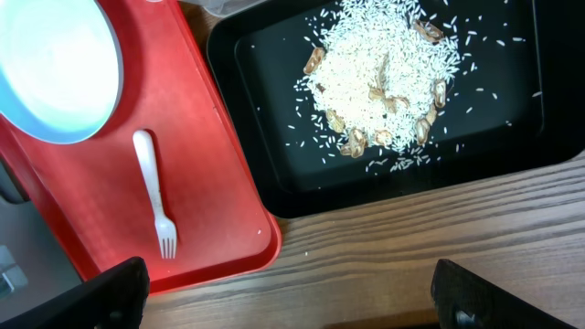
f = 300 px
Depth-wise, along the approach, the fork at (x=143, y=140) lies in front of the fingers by 9.2 inches.
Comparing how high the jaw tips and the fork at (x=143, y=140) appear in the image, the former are lower.
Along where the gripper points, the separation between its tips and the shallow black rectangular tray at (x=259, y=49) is 8.9 inches.
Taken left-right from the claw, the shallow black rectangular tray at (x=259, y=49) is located 1.2 inches to the left.
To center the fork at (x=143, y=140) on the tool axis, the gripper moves 6.4 inches to the left and 1.6 inches down.
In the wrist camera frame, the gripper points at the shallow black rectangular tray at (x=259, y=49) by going up.
